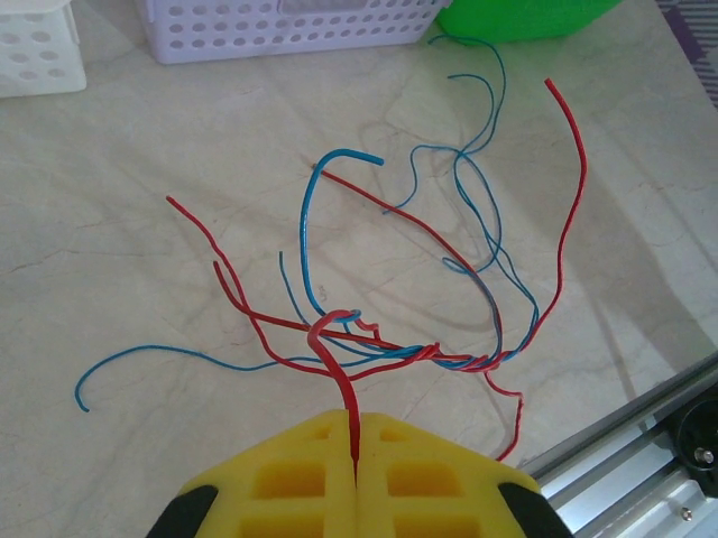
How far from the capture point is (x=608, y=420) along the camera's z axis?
0.358 m

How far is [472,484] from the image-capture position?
0.064 m

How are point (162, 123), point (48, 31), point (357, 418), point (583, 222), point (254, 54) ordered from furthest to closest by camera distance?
point (583, 222) > point (254, 54) > point (162, 123) > point (48, 31) > point (357, 418)

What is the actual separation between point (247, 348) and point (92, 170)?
5.96 inches

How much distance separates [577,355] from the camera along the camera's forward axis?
367mm

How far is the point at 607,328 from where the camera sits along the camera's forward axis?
387 mm

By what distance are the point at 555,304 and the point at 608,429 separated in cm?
10.9

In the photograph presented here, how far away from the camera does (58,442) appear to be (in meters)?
0.233

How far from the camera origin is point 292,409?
0.278 metres

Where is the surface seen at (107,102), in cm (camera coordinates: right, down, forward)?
(-16.7, -11.4, 29.7)

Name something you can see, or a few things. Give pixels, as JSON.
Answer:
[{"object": "red cable", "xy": [342, 387]}]

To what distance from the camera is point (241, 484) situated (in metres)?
0.064

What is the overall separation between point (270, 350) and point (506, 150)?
0.937 ft

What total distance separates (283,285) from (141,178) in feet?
0.384

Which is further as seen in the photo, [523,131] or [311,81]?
[523,131]

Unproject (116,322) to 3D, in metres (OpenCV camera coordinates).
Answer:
(-0.140, 0.031, 0.260)

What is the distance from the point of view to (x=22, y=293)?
0.248m

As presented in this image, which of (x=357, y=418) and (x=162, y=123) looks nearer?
(x=357, y=418)
